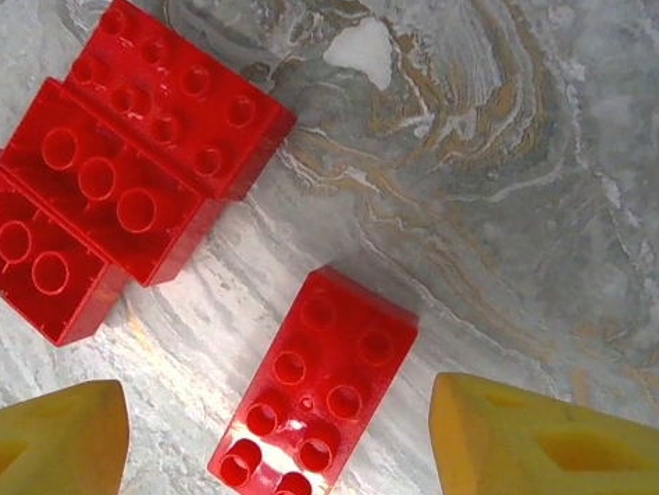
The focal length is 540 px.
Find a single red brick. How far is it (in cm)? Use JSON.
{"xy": [313, 399], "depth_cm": 14.1}
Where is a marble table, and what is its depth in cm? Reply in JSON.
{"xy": [522, 72], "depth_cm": 14.8}
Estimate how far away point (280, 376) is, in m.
0.142
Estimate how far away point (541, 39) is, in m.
0.147
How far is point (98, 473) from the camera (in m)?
0.081
